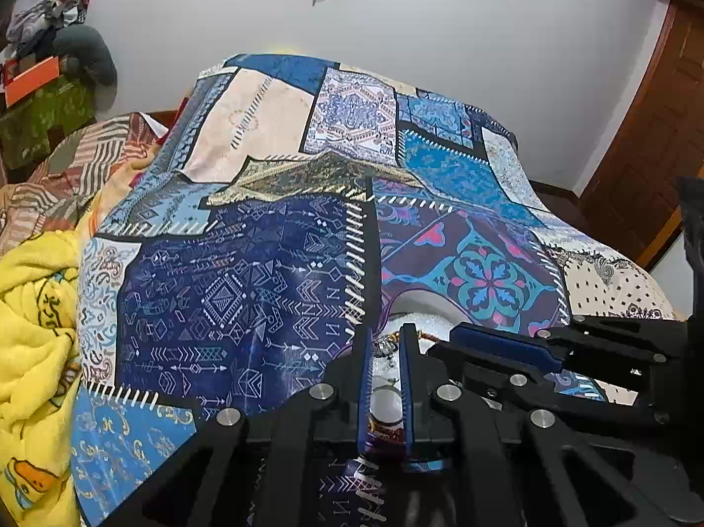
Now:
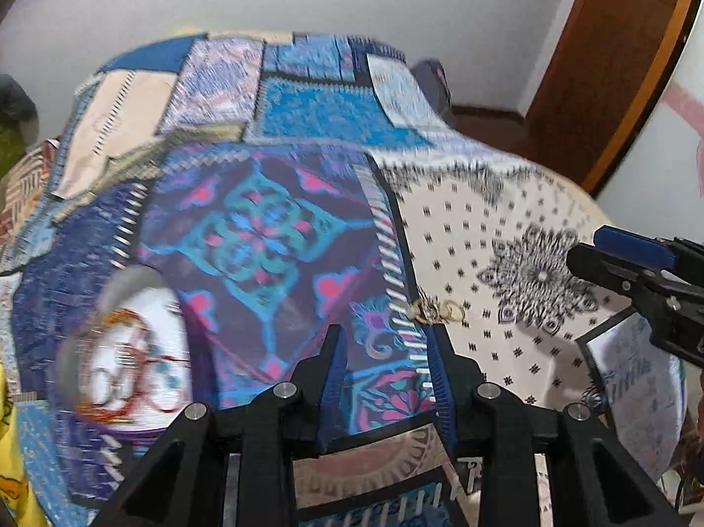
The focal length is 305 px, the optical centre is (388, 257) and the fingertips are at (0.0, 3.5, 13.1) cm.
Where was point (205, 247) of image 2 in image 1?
[448, 285]
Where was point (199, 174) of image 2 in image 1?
[419, 214]
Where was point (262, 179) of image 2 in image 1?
[479, 236]
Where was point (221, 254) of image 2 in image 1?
[463, 294]
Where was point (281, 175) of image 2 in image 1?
[490, 237]
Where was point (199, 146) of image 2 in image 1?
[393, 183]
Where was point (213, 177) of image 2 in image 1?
[437, 222]
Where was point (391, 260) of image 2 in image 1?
[565, 318]
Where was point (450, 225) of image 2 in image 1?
[588, 297]
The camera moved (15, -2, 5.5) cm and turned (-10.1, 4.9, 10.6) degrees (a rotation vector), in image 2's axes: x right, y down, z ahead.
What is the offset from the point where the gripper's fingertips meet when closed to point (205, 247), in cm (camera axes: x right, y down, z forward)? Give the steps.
Match in image 1: (448, 285)
Lens distortion: too large to triangulate
Depth ~ 17.8 cm
Right of the camera ~ -12.3 cm
Down from the camera ~ -0.7 cm
From the fingertips = (right, down, depth) - fingertips = (-12.3, -0.7, 17.8) - (0.0, 3.5, 13.1) = (-12.3, -4.2, 4.7) cm
Between the fingers? no
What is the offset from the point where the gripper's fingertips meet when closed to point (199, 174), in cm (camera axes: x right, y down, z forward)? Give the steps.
Match in image 1: (419, 214)
Lens distortion: too large to triangulate
Depth ~ 20.8 cm
Right of the camera ~ -15.5 cm
Down from the camera ~ -6.8 cm
From the fingertips = (right, down, depth) - fingertips = (-15.5, -6.8, 20.8) - (0.0, 3.5, 13.1) = (-15.5, -10.3, 7.7) cm
Between the fingers? no
